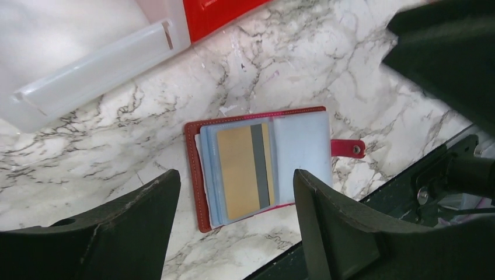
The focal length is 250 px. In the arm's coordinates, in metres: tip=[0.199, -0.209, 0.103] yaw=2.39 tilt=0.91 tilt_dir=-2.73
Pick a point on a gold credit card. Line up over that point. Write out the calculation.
Gold credit card: at (243, 141)
Spot straight below the gripper: (196, 158)
Gap right in the picture ≈ 0.044 m
Gap up in the picture ≈ 0.015 m
Picture right, in the arm's axes = (cos(yaw), sin(yaw)) = (cos(2.39), sin(2.39)) = (-0.731, 0.683)
Picture up, in the arm's axes = (-sin(yaw), cos(yaw)) = (-0.683, -0.731)
Move = gap right × picture right + gap up × picture up = 0.044 × (-0.731, 0.683) + 0.015 × (-0.683, -0.731) = (-0.042, 0.019) m
Target = tip + move = (0.199, -0.209) + (-0.042, 0.019) = (0.157, -0.190) m
Distance to move = √((-0.042)² + 0.019²) = 0.046 m
Lined up before moving (within 0.02 m)? 0.046 ≥ 0.02, so no
